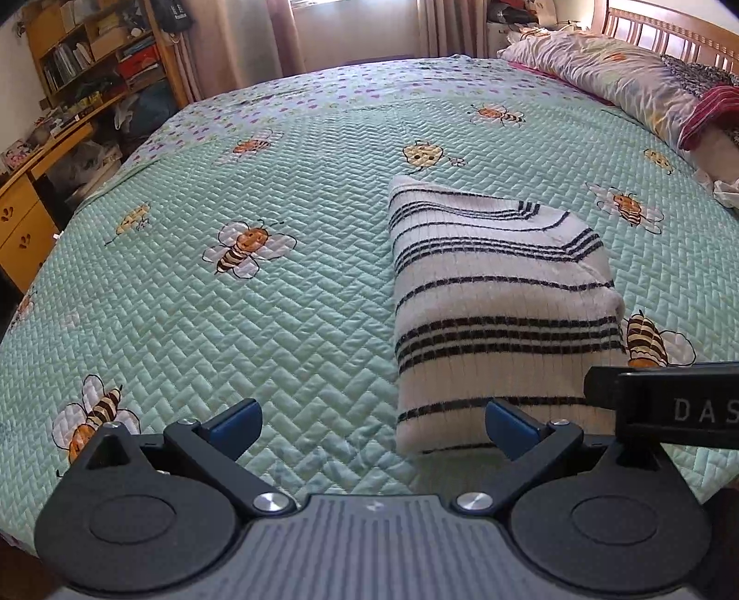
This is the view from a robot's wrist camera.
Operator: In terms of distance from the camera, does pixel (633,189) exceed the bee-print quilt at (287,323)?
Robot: Yes
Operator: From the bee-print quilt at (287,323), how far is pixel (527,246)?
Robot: ~9.2 in
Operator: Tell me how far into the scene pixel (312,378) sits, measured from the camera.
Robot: ~11.4 in
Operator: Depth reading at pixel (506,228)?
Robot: ~12.2 in
